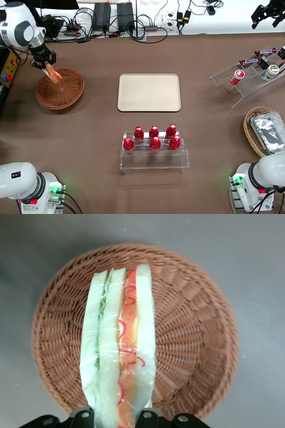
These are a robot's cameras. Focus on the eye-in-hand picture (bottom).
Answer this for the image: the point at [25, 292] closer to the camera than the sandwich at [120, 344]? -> No.
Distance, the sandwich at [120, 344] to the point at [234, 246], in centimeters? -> About 24.9 centimeters.
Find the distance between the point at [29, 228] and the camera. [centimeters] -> About 31.7 centimeters.
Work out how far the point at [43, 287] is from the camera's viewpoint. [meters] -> About 0.335 meters.
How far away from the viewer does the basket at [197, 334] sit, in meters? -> About 0.317 meters.
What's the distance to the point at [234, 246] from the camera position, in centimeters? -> About 29.9 centimeters.
